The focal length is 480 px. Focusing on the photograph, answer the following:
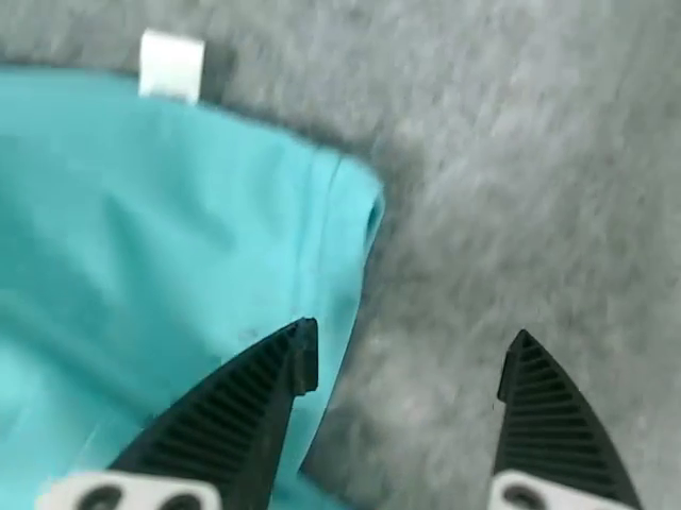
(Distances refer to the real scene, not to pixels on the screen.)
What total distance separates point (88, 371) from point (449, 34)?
13.6 centimetres

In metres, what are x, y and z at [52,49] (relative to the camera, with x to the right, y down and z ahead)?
(-0.076, -0.053, 0.123)

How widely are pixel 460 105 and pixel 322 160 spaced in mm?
42

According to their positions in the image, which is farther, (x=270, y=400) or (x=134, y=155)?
(x=134, y=155)

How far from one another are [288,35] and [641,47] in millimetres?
95

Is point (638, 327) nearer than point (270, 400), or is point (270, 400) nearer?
point (270, 400)

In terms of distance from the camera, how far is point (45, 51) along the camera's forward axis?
0.402ft

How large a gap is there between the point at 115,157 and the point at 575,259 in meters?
0.133

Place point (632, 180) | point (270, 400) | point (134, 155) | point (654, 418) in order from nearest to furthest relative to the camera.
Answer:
point (270, 400)
point (134, 155)
point (632, 180)
point (654, 418)

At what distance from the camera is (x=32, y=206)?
4.81 inches

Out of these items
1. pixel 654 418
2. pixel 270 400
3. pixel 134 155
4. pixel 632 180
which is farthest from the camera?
pixel 654 418

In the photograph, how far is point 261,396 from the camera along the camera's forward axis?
98mm

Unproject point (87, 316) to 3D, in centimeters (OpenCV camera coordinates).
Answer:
(-7.3, 1.7, 13.3)

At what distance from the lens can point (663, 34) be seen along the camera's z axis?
0.130 metres

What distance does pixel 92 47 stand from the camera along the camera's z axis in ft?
0.403

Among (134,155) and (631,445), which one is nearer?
(134,155)

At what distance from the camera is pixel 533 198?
0.142 metres

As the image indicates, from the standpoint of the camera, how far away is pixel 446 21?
12.6 centimetres

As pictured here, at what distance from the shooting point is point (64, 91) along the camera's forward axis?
11.7 cm

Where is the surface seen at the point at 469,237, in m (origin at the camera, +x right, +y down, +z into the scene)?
(0.036, -0.005, 0.145)

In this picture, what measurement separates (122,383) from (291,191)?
75 millimetres

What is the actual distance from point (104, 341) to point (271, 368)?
0.194 feet

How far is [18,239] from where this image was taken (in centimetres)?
12.5
